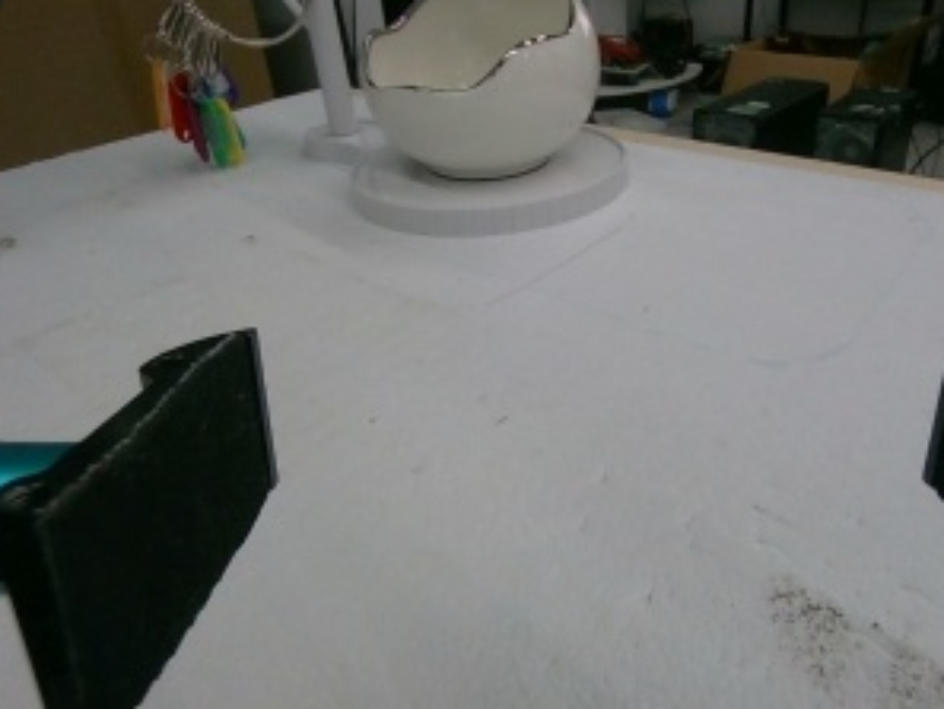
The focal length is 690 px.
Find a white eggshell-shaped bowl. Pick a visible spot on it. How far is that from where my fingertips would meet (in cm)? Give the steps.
Where the fingertips would meet: at (578, 367), depth ≈ 11.2 cm
White eggshell-shaped bowl: at (433, 65), depth ≈ 42.7 cm
Ahead = object depth - fingertip depth = 42.7 - 11.2 = 31.5 cm
Right of the fingertips ≈ -6.4 cm
Down from the fingertips ≈ -16.8 cm
Total distance = √(ahead² + right² + down²) = √(31.5² + (-6.4)² + (-16.8)²) = 36.3 cm
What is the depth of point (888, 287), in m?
0.284
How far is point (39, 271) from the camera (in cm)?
36.4
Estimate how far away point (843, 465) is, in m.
0.199
